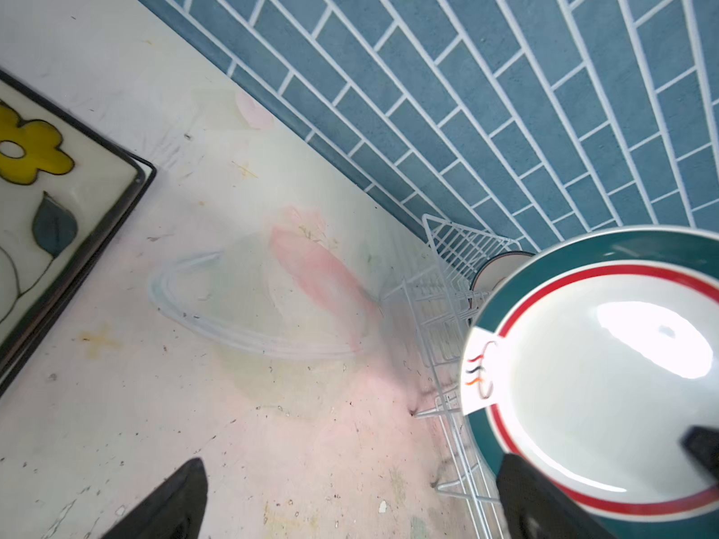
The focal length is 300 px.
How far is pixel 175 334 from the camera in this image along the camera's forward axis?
23.2 cm

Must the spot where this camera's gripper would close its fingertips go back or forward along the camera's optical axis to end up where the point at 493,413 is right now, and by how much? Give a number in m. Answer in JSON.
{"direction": "forward", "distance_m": 0.116}

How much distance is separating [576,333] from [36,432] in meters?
0.338

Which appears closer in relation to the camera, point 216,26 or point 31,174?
point 31,174

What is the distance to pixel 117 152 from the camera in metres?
0.223

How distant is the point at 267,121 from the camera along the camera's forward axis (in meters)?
0.409

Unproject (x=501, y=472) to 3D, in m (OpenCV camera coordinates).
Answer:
(0.043, 0.057, 0.087)

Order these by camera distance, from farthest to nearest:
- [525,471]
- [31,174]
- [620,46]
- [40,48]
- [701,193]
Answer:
[701,193], [620,46], [40,48], [31,174], [525,471]

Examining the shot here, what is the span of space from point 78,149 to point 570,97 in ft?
1.686

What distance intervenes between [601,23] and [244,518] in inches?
22.07

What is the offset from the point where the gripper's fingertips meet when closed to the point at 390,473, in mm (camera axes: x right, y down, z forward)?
(37, 153, 229)

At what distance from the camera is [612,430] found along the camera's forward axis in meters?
0.192

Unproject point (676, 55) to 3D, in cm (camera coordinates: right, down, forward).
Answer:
(35.2, -22.1, 36.9)

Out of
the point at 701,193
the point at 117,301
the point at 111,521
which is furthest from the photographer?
the point at 701,193

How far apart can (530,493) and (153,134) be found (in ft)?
1.201

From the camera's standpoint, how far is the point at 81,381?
18.5 cm

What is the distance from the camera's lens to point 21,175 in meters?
0.184

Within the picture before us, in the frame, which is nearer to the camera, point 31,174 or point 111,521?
point 111,521

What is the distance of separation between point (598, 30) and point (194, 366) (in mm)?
515

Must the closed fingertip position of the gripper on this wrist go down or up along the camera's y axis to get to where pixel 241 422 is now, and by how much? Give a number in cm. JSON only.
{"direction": "down", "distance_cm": 6.0}

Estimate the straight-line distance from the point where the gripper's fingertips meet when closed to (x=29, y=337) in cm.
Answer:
18.4

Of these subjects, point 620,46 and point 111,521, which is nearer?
point 111,521

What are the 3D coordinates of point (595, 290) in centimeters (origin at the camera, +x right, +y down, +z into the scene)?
(15.1, 1.4, 19.7)

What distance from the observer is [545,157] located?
0.469 m

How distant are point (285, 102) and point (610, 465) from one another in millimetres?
496

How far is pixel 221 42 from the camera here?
1.287 ft

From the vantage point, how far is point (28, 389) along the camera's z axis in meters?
0.168
